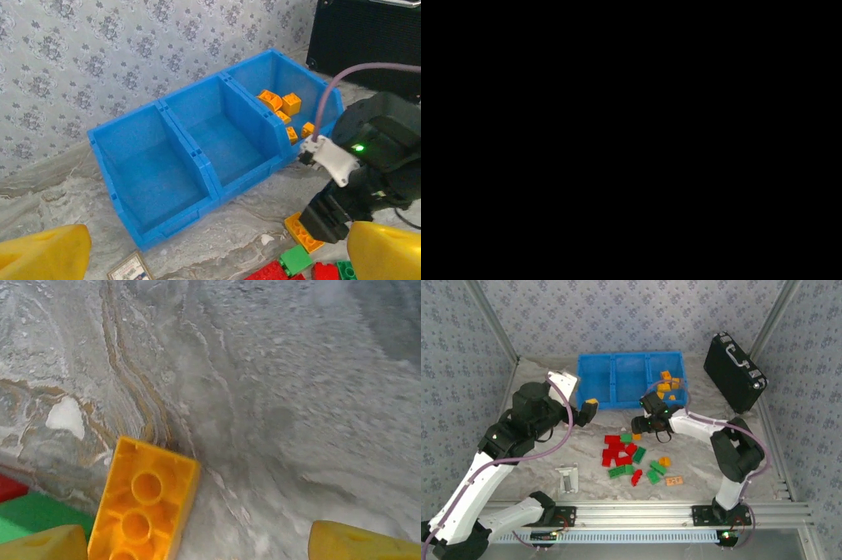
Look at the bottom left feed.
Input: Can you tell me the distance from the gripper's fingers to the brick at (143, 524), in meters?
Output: Roughly 0.041 m
